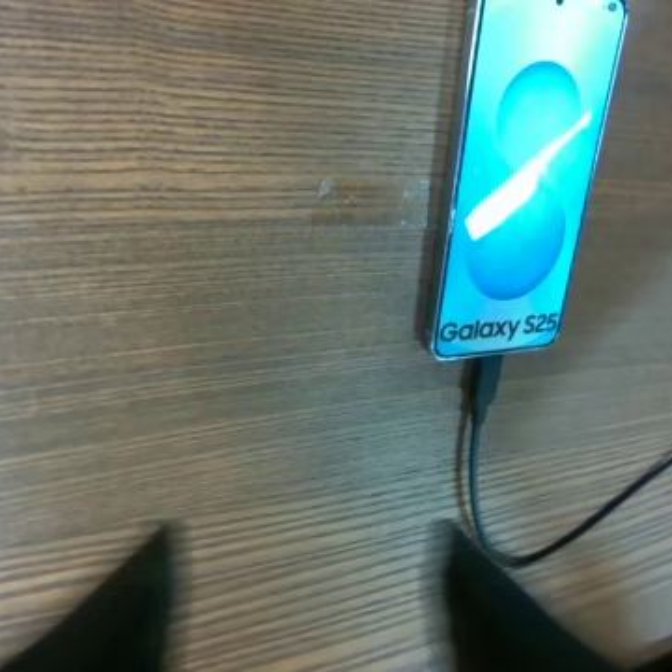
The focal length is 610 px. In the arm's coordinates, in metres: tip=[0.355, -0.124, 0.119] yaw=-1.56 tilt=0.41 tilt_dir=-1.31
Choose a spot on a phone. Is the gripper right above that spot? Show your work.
Phone: at (546, 43)
Going straight down, the gripper lands at: (164, 310)
Gap right in the picture ~ 0.144 m
Gap up in the picture ~ 0.090 m
Picture right, in the arm's axes = (cos(yaw), sin(yaw)) = (cos(-1.56), sin(-1.56)) = (0.011, -1.000)
Picture up, in the arm's axes = (-sin(yaw), cos(yaw)) = (1.000, 0.011)
Move = gap right * picture right + gap up * picture up = 0.144 * (0.011, -1.000) + 0.090 * (1.000, 0.011) = (0.092, -0.143) m
Target = tip + move = (0.355, -0.124) + (0.092, -0.143) = (0.447, -0.267) m
Distance to move = sqrt(0.092**2 + (-0.143)**2) = 0.170 m
Lined up (within 0.02 m)? 0.170 >= 0.02, so no
